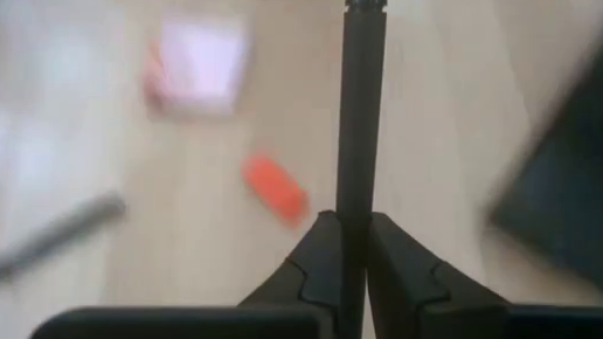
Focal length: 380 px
What's the distance to pixel (22, 30) from the camera position (millimeters)? A rough figure will do. -> 353mm.
pixel (0, 130) vs pixel (591, 129), which is further away -> Pixel (0, 130).
Report the point-to-point distance between pixel (317, 116) and pixel (0, 130). I need it in millimeters. A rough figure will do. -> 255mm.
How far is it from pixel (146, 290) over to pixel (591, 129) (millimeters)? A rough figure will do. -> 291mm.
In this image, which is closer: pixel (198, 105) or pixel (146, 290)? -> Pixel (146, 290).
What's the camera's distance to pixel (317, 116) (millimeters)? A rough figure will do. -> 266mm.
Not the pixel distance, the real one: how far is pixel (22, 30) from pixel (174, 124) (millimeters)? A rough figure will do. -> 200mm.
